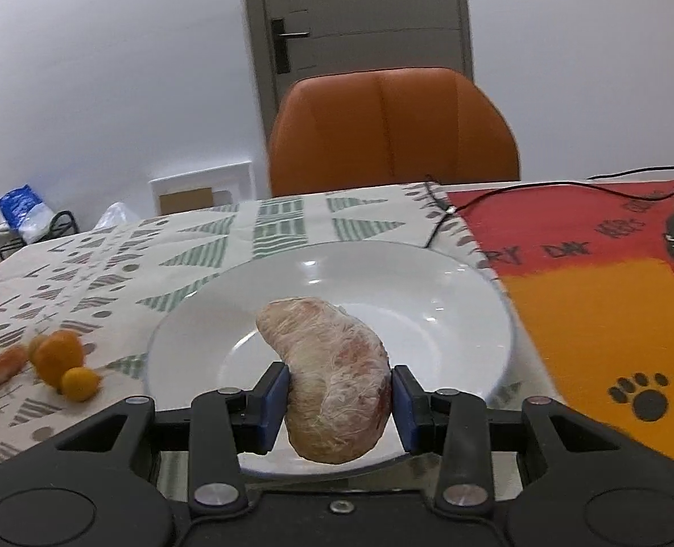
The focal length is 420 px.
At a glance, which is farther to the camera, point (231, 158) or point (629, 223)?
point (231, 158)

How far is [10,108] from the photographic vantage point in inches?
58.24

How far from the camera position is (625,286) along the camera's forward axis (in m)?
0.294

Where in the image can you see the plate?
(444,288)

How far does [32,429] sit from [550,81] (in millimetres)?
1306

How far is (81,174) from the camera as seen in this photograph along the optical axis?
1.670m

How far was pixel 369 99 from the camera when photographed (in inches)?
30.72

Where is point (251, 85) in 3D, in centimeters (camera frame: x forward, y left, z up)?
(156.3, 34.4, 75.5)

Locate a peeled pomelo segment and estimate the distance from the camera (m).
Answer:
(333,379), 0.129 m

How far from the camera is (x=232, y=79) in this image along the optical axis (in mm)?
1549

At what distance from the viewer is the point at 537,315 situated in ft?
0.923

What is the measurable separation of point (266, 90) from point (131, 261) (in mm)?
1352

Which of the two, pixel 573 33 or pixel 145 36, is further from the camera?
pixel 145 36

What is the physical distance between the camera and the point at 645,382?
20.3 cm

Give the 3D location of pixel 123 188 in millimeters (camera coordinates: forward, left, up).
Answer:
(1713, 959, 380)

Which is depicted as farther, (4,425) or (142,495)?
(4,425)

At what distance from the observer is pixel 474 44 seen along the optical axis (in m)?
1.479

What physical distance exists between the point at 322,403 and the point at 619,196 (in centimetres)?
53.2

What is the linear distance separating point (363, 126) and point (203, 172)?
1.105m
